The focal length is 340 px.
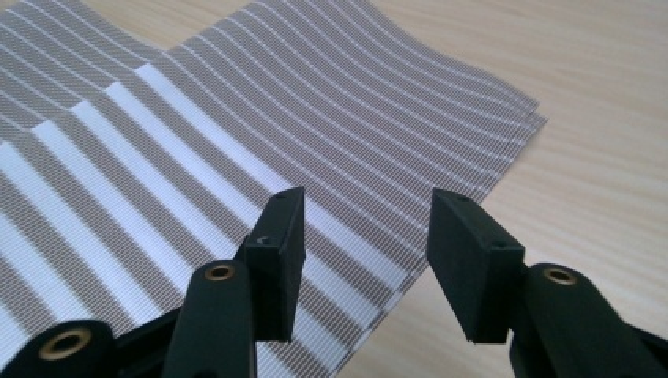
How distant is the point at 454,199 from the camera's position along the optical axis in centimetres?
9.2

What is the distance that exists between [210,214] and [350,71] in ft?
0.459

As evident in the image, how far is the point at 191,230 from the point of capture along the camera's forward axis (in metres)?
0.185

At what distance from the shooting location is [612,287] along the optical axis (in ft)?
0.530

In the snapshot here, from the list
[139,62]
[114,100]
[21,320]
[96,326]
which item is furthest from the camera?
[139,62]

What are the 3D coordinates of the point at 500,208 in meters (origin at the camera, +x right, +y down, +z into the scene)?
(0.091, 0.011, 0.186)

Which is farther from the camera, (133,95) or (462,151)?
(133,95)

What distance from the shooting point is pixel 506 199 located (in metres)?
0.189

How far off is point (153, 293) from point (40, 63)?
19.6 centimetres

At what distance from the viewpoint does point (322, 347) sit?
153 mm

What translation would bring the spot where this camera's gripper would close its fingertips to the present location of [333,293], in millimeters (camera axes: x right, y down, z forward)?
(-9, 44, 53)

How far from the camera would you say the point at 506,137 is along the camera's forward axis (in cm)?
21.1

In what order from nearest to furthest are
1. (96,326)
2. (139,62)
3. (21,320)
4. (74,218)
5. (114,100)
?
(96,326)
(21,320)
(74,218)
(114,100)
(139,62)

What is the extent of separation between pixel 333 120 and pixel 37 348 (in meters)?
0.189

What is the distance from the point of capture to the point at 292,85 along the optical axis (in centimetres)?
24.1

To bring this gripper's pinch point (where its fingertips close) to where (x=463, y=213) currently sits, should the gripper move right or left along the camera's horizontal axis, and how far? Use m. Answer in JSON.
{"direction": "right", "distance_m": 0.023}

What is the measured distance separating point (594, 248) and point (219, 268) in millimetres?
186

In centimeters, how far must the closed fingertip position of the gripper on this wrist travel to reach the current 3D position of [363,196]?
8.1

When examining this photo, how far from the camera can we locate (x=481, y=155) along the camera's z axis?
205 mm

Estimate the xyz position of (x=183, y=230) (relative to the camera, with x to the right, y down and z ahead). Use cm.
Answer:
(-8.1, 2.3, 18.5)

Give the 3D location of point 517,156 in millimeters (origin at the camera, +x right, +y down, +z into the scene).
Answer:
(110, -19, 203)

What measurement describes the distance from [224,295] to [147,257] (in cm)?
13.9

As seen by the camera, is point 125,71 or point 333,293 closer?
point 333,293

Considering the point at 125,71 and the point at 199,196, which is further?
the point at 125,71

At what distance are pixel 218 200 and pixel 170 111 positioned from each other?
83mm

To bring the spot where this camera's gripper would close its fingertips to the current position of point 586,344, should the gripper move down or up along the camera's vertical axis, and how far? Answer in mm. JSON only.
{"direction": "down", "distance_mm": 17}

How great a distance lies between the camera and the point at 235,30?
0.278 m
